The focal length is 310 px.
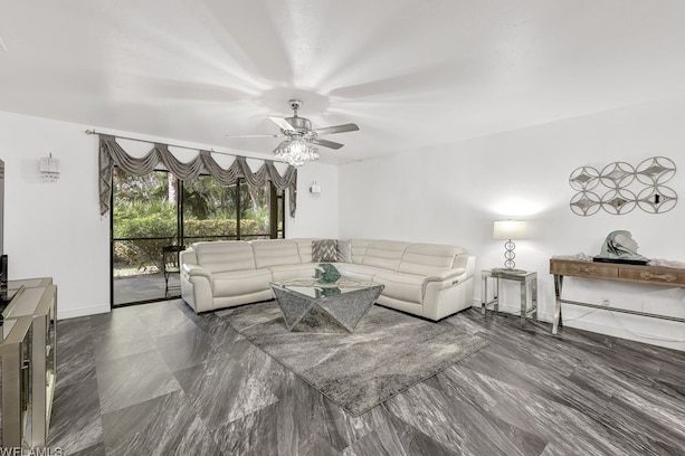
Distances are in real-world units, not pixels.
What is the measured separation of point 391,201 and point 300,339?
3330mm

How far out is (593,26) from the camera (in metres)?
1.94

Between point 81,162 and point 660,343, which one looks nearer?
point 660,343

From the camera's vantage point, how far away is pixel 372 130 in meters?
4.21

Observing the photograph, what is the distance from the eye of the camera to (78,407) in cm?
212

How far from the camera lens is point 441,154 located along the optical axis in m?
5.00

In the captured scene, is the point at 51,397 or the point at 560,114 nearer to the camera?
the point at 51,397

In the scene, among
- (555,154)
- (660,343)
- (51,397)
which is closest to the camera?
(51,397)

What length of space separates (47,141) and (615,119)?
6.74 meters

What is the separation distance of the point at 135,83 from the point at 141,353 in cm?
251

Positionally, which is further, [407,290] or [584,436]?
[407,290]

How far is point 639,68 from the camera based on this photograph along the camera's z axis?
2.48 metres

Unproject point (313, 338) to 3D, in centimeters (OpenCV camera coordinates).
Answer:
(-31, 118, 331)

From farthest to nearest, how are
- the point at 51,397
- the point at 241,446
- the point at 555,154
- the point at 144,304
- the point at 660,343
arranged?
the point at 144,304, the point at 555,154, the point at 660,343, the point at 51,397, the point at 241,446

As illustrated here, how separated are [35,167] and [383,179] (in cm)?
504

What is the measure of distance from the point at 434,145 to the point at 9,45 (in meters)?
4.86

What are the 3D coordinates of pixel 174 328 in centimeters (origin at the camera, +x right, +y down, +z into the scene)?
(-197, 117, 365)

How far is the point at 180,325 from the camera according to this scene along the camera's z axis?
12.2ft

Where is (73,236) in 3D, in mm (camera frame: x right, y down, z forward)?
(-3502, 107, 4046)

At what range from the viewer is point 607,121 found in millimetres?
3421

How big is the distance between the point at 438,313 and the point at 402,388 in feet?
5.39

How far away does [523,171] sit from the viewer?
4.08 metres

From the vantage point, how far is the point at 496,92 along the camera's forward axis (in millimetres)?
2949
